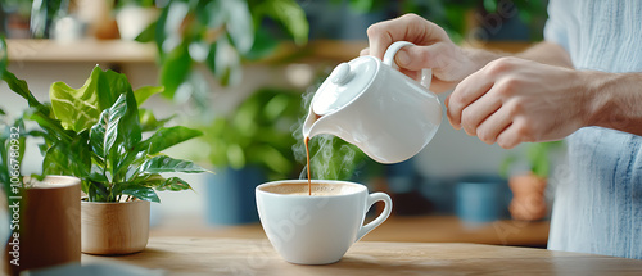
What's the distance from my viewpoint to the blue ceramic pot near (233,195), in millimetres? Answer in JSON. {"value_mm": 1633}
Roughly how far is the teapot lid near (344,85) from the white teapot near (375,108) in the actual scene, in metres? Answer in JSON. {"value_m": 0.038}
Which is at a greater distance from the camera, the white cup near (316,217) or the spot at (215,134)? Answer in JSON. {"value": "spot at (215,134)"}
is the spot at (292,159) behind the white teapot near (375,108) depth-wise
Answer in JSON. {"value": true}
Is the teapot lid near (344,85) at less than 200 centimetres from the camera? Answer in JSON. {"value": true}
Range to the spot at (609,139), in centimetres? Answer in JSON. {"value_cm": 103.7}
